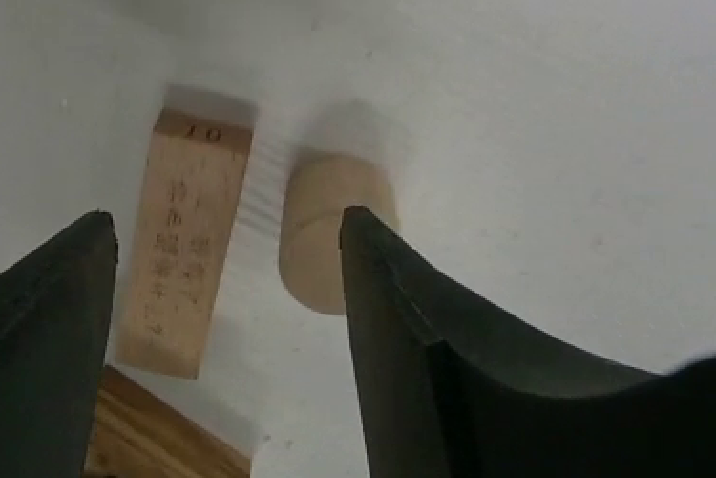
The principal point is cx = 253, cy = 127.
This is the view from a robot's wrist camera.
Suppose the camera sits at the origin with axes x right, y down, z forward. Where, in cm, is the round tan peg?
(1.9, 1.4, 18.8)
